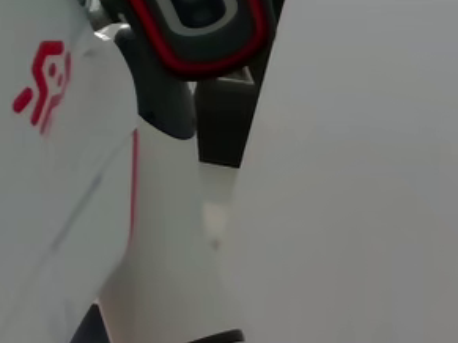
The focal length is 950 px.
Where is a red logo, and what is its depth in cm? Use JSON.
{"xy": [51, 68], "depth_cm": 28.7}
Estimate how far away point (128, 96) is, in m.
0.387
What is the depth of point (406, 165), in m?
0.785
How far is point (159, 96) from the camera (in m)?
0.456
